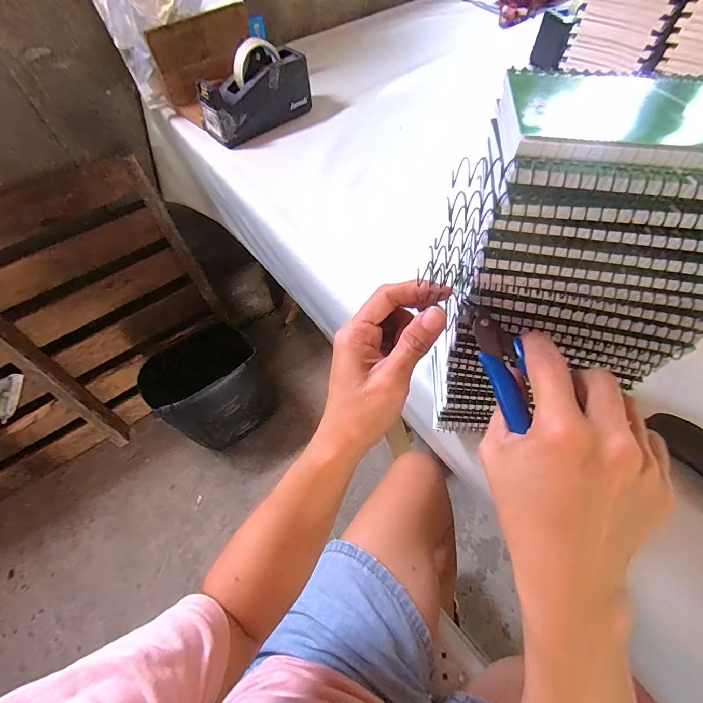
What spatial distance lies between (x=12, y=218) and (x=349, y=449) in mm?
1036

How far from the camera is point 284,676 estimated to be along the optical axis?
37.8 cm

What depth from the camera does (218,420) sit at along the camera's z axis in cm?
102.0

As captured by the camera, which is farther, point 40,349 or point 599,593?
point 40,349

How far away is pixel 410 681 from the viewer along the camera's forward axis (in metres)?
0.382

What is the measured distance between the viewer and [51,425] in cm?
108.3

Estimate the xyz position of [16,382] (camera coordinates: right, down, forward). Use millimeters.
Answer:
(-892, 82, 968)

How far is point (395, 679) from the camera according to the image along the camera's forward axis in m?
0.378

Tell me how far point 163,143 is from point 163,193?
152 mm

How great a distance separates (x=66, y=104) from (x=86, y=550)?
1.143 meters

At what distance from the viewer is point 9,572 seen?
1.020 m

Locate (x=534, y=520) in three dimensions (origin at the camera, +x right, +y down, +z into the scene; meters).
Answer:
(0.089, 0.083, 0.178)

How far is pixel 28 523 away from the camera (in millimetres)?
1088

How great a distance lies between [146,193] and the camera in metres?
0.875

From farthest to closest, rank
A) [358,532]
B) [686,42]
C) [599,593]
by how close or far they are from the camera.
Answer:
[358,532]
[686,42]
[599,593]

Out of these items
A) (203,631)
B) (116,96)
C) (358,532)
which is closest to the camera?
(203,631)

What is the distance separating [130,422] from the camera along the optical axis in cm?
121.2

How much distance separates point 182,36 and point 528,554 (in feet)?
3.049

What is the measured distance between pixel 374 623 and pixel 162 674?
0.850 feet

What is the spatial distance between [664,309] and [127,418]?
4.504ft

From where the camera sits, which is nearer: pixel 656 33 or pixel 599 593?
pixel 599 593

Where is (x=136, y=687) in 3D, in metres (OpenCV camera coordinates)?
(-0.120, 0.187, 0.201)
